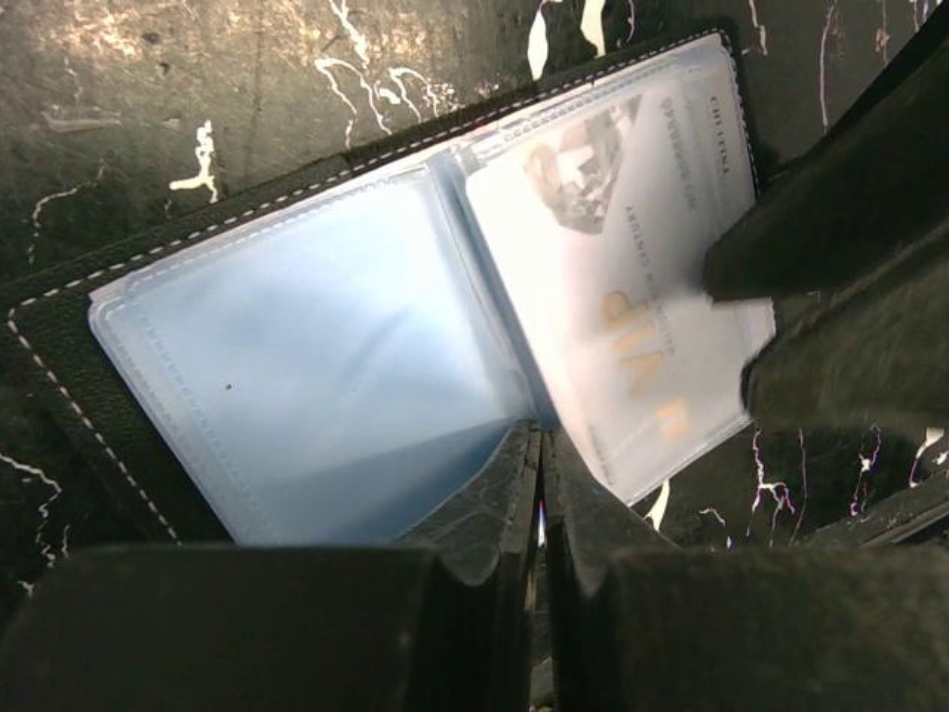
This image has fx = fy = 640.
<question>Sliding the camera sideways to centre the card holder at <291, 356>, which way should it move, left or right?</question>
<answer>Left.</answer>
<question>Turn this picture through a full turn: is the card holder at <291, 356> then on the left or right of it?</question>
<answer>Left.</answer>
